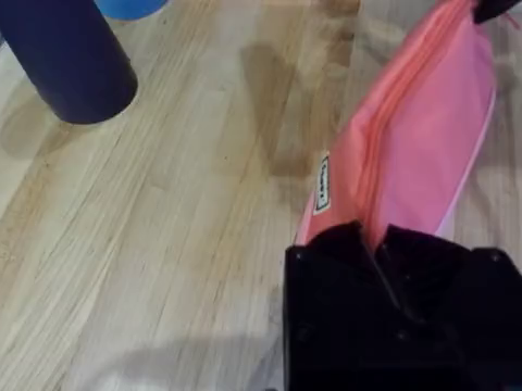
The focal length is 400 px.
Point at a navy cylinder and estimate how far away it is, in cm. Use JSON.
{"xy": [57, 33], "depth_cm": 26.0}
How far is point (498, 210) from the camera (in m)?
0.284
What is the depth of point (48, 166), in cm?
30.6
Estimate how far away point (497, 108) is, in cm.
32.5
